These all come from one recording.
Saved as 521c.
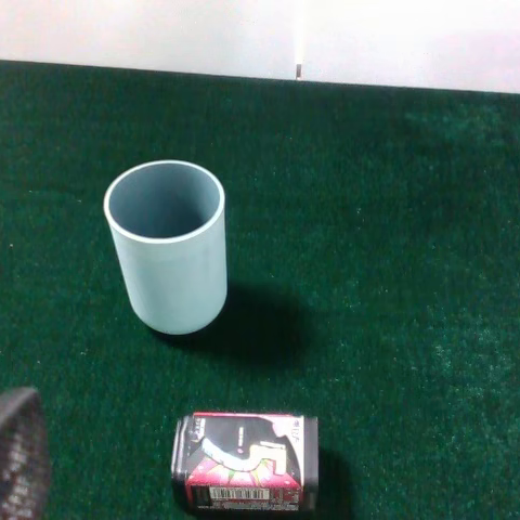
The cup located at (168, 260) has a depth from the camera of 15 inches.
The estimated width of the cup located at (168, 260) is 3 inches.
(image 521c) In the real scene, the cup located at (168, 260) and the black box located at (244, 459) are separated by 5 inches, point to point.
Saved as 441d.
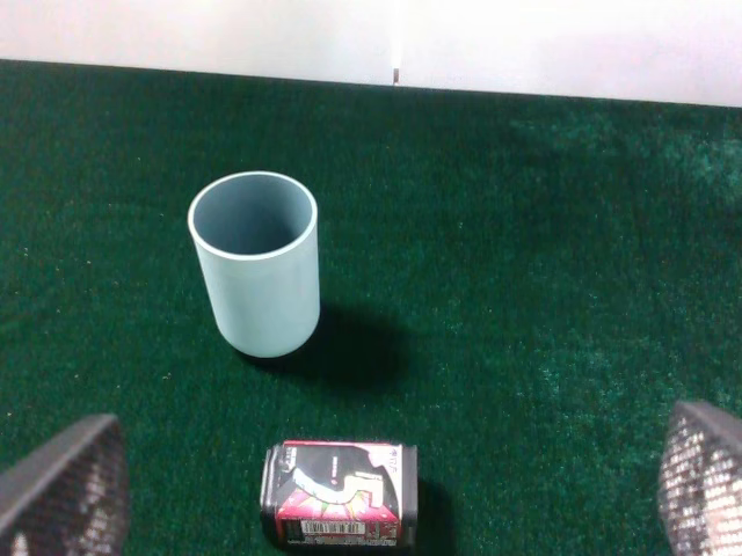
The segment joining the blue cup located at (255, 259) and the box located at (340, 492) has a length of 5 inches.
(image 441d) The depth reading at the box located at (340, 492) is 14 inches.
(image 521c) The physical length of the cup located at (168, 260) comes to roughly 4 inches.
